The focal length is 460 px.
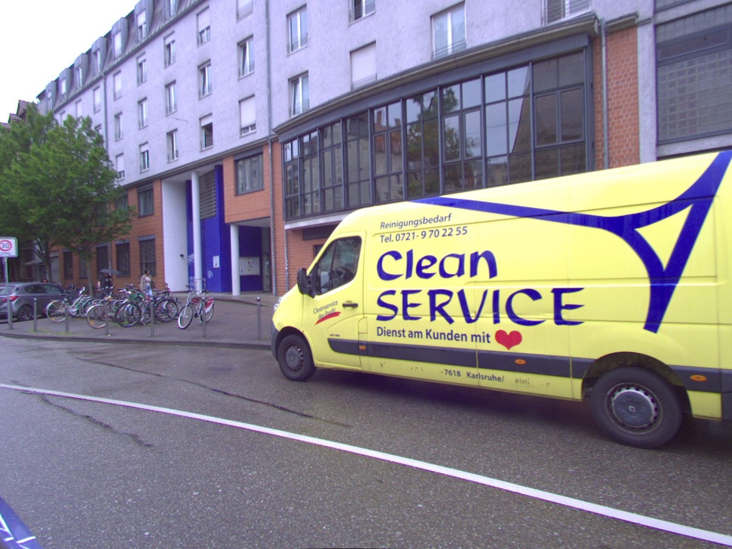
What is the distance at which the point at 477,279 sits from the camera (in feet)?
15.9

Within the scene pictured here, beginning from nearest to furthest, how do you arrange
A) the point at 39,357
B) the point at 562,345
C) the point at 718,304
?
1. the point at 718,304
2. the point at 562,345
3. the point at 39,357

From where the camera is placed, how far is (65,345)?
37.1 ft

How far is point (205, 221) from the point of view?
1007 inches

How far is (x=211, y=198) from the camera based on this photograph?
1011 inches

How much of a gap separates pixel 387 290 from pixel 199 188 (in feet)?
78.9

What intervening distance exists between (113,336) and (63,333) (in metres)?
1.80

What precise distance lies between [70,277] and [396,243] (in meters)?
41.2

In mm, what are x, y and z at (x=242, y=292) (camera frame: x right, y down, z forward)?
(-6810, 965, 24991)

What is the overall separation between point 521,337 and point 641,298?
1.07m

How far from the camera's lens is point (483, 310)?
4.76 m

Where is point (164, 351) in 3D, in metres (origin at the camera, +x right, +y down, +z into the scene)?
(-4.63, 1.72, 10.34)

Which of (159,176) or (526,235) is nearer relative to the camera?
(526,235)

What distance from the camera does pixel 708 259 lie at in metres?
3.67

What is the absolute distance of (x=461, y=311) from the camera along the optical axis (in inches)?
193

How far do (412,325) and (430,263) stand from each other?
72 centimetres

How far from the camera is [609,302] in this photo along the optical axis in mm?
4075

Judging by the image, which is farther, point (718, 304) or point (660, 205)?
point (660, 205)

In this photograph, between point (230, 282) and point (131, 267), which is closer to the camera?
point (230, 282)

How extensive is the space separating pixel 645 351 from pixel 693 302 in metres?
0.53

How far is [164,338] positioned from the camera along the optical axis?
11.3 meters

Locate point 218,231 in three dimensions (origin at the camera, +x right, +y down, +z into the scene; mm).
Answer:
(-7880, -2215, 24170)

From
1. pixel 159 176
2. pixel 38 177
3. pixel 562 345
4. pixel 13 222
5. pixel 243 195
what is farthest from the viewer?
pixel 13 222
